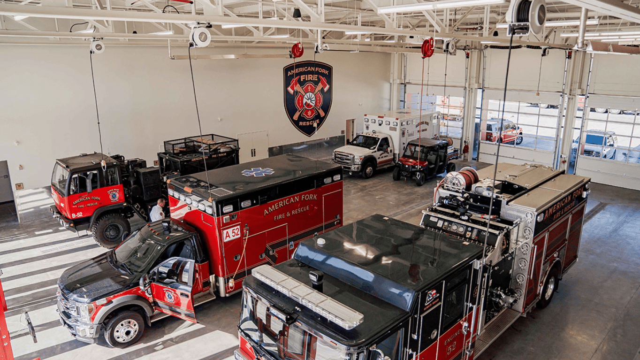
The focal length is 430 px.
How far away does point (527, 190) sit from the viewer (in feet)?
26.4

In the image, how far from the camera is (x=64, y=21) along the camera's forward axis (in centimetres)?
1470

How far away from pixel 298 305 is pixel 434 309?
5.42 ft

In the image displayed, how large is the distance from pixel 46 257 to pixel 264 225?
6453 mm

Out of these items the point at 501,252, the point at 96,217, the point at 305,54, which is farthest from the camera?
the point at 305,54

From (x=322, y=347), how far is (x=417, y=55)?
2166cm

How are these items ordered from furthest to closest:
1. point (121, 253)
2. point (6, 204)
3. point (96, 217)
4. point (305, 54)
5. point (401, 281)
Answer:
1. point (305, 54)
2. point (6, 204)
3. point (96, 217)
4. point (121, 253)
5. point (401, 281)

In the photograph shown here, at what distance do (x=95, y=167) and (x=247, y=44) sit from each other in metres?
9.08

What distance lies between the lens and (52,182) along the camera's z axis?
12.3 meters

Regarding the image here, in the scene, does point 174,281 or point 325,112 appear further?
point 325,112

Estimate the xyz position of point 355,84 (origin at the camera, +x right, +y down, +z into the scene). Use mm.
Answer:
(1897, -5125, 23156)

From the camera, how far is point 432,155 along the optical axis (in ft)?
59.7

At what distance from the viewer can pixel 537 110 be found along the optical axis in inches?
976

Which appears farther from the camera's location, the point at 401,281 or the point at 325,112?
the point at 325,112

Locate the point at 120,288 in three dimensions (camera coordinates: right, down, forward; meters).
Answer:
(-3.40, 1.85, 7.37)

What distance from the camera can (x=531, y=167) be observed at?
9.74 m

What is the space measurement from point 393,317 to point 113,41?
547 inches

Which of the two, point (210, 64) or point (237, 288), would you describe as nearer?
point (237, 288)

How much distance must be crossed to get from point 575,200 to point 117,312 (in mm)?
8845

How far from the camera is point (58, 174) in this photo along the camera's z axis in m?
12.0

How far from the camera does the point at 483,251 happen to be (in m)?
5.89

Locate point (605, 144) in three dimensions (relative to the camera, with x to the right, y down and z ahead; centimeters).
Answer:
(1170, -146, 1772)

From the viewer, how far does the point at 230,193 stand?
8469mm
